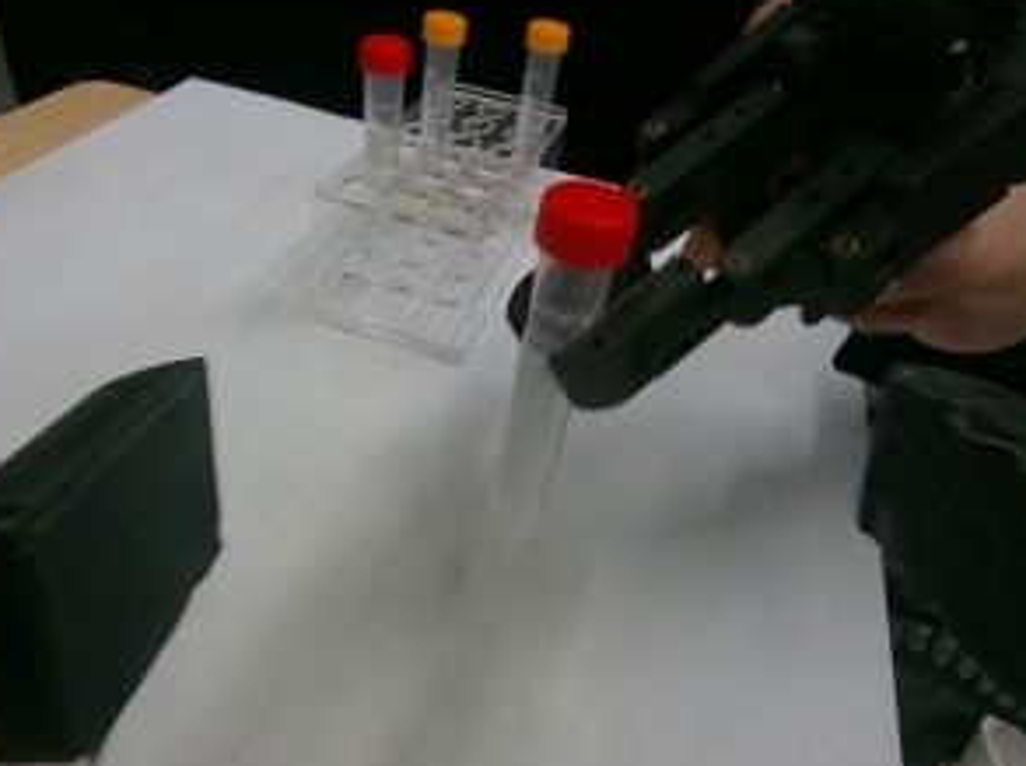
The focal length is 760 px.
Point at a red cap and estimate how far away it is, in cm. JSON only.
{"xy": [590, 211], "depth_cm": 15.9}
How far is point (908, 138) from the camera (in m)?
0.171
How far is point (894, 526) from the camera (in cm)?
8.4
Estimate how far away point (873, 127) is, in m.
0.178
